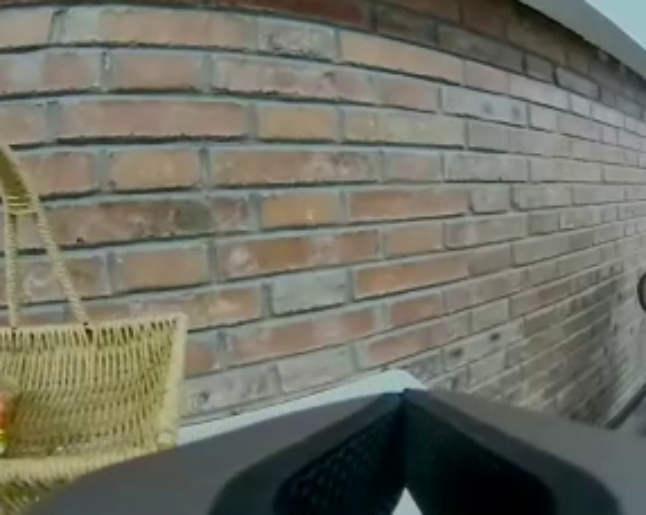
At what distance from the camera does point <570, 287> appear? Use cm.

73.9

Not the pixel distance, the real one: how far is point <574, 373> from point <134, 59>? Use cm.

122.1

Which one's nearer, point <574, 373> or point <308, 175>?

point <308, 175>

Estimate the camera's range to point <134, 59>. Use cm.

36.0

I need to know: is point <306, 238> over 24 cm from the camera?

Yes.

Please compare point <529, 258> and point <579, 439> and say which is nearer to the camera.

point <579, 439>

